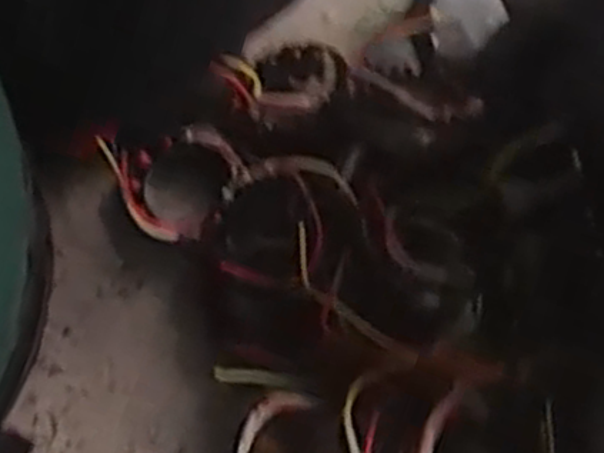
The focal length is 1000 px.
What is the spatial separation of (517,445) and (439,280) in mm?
141

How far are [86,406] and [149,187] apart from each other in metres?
0.204

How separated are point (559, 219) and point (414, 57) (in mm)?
193

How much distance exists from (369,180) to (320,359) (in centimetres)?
15.5

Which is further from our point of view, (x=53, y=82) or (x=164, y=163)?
(x=164, y=163)

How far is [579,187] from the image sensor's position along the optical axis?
2.902 feet

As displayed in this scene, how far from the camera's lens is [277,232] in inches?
33.45

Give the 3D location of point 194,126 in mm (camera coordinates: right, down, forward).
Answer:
(-96, -89, 891)

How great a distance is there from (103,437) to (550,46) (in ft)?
1.638

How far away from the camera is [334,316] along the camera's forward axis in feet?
2.674

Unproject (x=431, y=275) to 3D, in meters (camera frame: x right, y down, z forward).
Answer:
(0.097, 0.036, 0.762)

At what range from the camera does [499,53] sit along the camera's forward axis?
33.45 inches

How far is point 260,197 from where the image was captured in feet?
2.800

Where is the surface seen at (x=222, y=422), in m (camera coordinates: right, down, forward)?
(-0.070, 0.171, 0.879)

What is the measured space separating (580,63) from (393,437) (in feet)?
1.044

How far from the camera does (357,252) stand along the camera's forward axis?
821mm

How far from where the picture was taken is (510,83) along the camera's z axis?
0.822 m

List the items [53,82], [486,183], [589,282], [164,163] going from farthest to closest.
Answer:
[164,163] → [589,282] → [486,183] → [53,82]

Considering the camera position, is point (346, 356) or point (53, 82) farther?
point (346, 356)

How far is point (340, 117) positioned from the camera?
0.865m

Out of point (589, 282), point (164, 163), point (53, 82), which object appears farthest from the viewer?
point (164, 163)

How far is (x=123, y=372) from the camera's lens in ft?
2.914
